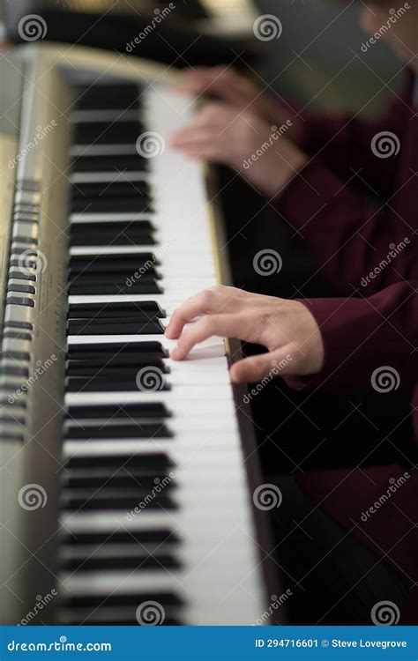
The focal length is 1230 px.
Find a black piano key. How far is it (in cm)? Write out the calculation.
Position in the image: (117, 615)
Edges: (63, 616), (178, 614)
Apparent size = √((178 − 63)² + (616 − 614)²) = 115 px
Real size ≈ 9.2 cm
Depth = focal length × real size / apparent size = 1230 × 9.2 / 115 = 98.4 cm
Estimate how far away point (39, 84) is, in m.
1.43
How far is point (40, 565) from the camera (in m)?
0.99
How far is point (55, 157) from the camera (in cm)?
134.5
